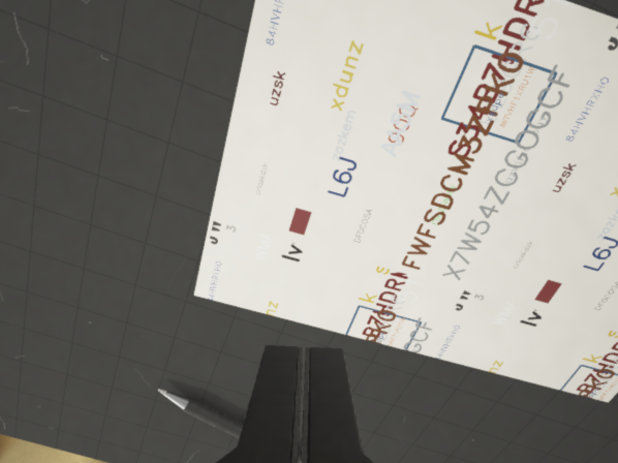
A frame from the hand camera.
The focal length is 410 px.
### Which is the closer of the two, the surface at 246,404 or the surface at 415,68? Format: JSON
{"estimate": "surface at 415,68"}

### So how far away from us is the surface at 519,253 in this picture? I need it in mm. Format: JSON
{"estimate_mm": 239}

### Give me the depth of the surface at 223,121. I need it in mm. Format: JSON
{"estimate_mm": 210}

